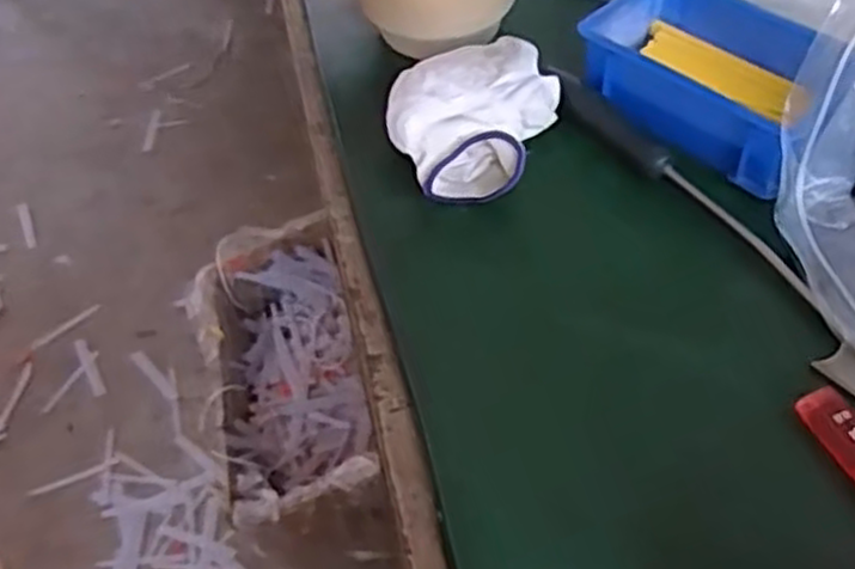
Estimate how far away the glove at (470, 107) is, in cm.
51.3
